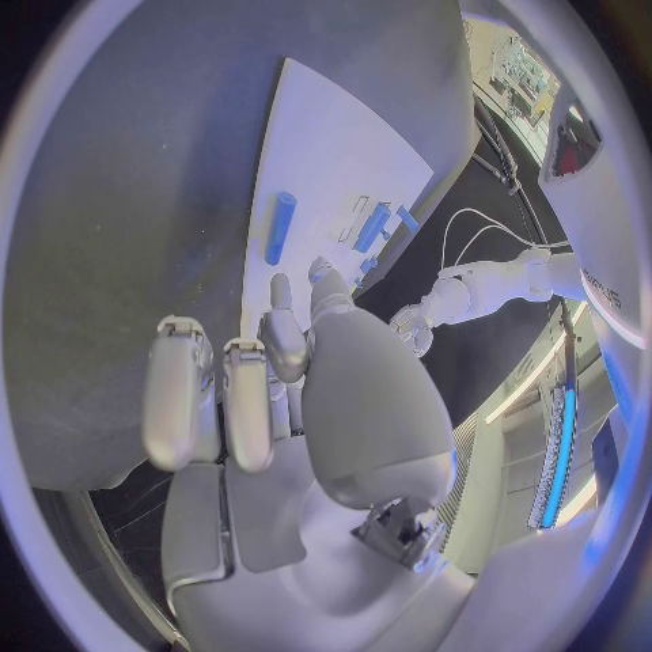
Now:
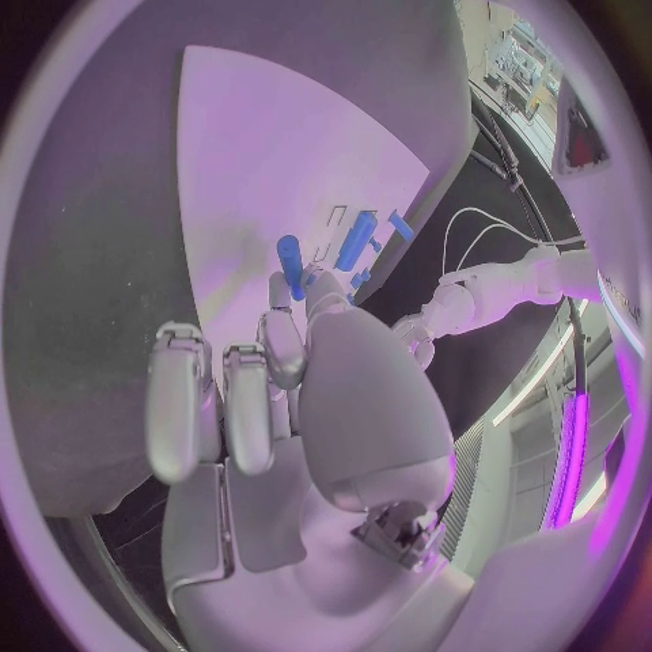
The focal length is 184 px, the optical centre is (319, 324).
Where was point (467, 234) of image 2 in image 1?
[465, 232]
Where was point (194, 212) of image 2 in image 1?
[269, 183]
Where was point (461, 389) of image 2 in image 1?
[456, 381]
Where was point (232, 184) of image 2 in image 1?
[297, 168]
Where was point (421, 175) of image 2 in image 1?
[426, 176]
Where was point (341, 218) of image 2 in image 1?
[364, 206]
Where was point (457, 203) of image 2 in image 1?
[457, 203]
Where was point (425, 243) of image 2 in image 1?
[426, 239]
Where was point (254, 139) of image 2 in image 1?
[317, 138]
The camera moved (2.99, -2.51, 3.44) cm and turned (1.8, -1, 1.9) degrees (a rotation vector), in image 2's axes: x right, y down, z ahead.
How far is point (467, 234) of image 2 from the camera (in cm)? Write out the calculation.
Same point in image 1: (465, 232)
Lens distortion: too large to triangulate
Depth ≈ 55.4 cm
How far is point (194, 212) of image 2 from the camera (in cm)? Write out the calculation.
Same point in image 1: (269, 183)
Lens distortion: too large to triangulate
Depth ≈ 7.6 cm
